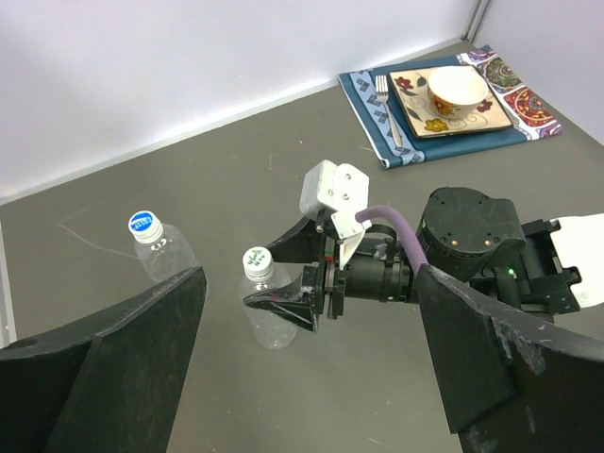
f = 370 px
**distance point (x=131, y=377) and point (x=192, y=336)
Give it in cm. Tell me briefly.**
roughly 4.4 centimetres

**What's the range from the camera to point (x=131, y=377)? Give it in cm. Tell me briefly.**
Around 9.1 centimetres.

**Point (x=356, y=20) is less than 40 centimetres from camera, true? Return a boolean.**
false

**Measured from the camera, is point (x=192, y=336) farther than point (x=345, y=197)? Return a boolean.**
false

